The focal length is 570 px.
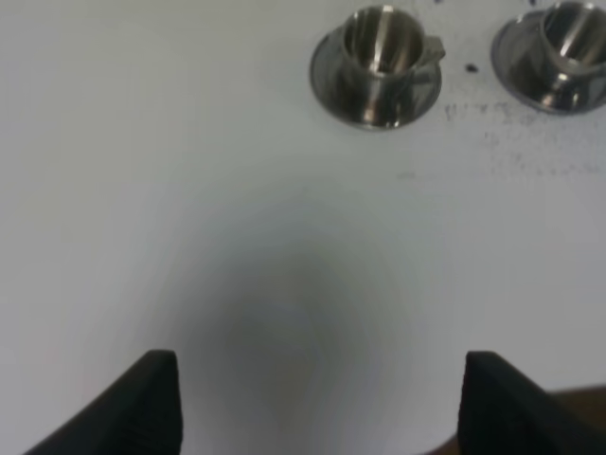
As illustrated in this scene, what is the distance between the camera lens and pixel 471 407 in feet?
0.392

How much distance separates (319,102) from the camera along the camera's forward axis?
1.284ft

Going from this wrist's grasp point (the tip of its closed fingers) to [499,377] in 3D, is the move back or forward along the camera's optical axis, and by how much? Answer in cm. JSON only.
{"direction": "back", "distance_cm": 1.8}

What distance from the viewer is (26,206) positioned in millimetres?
354

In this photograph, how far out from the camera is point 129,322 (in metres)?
0.328

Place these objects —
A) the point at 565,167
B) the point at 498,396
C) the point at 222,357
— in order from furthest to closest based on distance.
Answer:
the point at 565,167 → the point at 222,357 → the point at 498,396

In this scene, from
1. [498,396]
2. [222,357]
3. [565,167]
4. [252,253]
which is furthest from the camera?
[565,167]

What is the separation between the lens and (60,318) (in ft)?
1.073

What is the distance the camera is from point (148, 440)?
104 mm

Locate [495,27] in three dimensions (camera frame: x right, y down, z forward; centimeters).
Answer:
(13.9, -15.1, 43.0)

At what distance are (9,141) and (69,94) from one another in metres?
0.049

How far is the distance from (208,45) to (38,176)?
0.146 metres

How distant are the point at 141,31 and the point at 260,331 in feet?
0.764

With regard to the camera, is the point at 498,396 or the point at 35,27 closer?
the point at 498,396

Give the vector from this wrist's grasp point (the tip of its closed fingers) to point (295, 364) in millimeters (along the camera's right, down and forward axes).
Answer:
(-10, 45, 200)

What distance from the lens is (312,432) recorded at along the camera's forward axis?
31.0cm

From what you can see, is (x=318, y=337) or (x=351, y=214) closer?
(x=318, y=337)

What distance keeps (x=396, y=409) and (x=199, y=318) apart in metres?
0.122

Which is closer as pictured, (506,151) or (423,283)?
(423,283)

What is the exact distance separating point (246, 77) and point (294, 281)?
152mm

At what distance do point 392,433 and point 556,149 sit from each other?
0.721 feet

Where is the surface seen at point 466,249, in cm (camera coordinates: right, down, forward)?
(9.8, 1.2, 35.8)

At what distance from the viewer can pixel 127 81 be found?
1.292 ft

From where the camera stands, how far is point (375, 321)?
13.23 inches

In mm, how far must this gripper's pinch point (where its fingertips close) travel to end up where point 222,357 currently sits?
210

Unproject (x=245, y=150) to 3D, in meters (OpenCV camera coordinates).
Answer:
(-0.041, -0.053, 0.378)

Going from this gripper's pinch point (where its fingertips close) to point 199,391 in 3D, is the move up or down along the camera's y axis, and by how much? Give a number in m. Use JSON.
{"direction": "down", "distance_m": 0.057}
